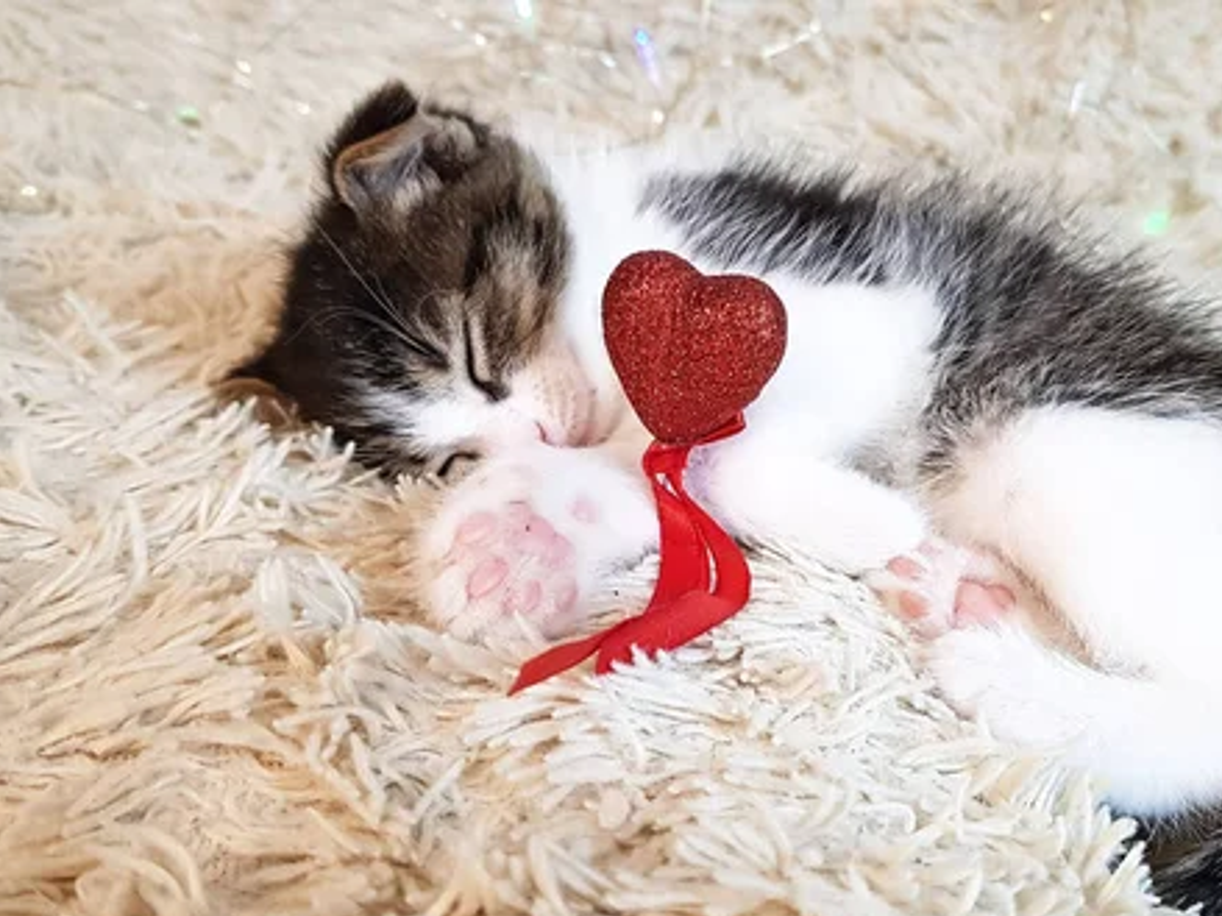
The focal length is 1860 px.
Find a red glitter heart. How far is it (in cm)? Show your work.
Location: (688, 343)
Edges: (622, 263), (744, 407)
Span in the image = √((744 - 622)² + (407 - 263)²) = 189 px
Real span ≈ 3.2 cm
Depth = focal length · real span / span in the image = 1860 · 3.2 / 189 = 31.5 cm
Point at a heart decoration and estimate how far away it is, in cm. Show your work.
Location: (680, 407)
Edges: (652, 647), (702, 274)
Span in the image = √((702 - 652)² + (647 - 274)²) = 376 px
Real span ≈ 6.4 cm
Depth = focal length · real span / span in the image = 1860 · 6.4 / 376 = 31.7 cm
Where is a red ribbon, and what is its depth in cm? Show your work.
Location: (680, 577)
Edges: (516, 691), (741, 416)
Span in the image = √((741 - 516)² + (691 - 416)²) = 355 px
Real span ≈ 6.2 cm
Depth = focal length · real span / span in the image = 1860 · 6.2 / 355 = 32.5 cm
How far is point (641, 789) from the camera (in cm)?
27.7
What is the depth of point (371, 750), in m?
0.282
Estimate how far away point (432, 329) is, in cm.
38.9
